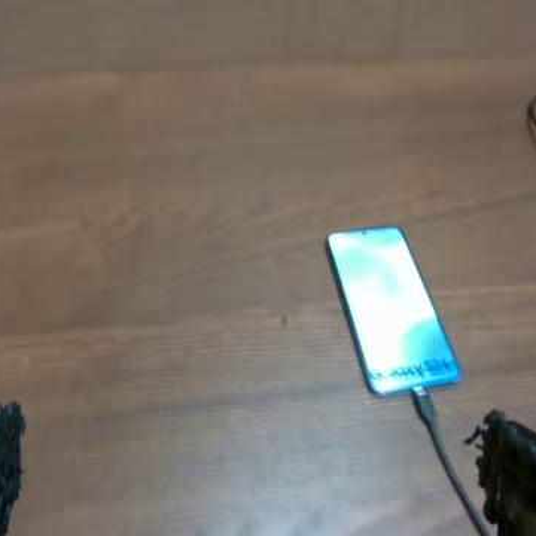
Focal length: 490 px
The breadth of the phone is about 7.7 cm.
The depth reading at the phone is 38.8 cm.
